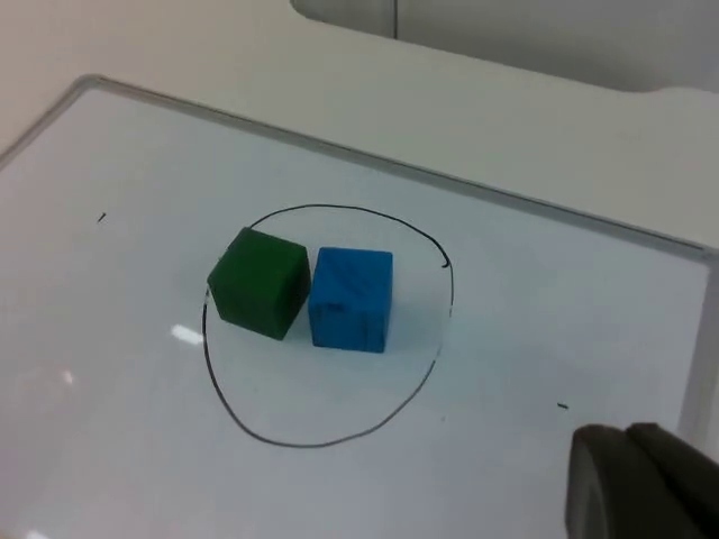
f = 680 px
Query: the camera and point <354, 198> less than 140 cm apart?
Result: Yep.
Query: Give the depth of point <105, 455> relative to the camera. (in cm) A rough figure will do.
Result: Roughly 43 cm.
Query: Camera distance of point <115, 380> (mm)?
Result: Roughly 460 mm.
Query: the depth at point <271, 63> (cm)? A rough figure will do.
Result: Roughly 67 cm.
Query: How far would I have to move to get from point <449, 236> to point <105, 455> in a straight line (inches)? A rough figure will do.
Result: Roughly 11 in.
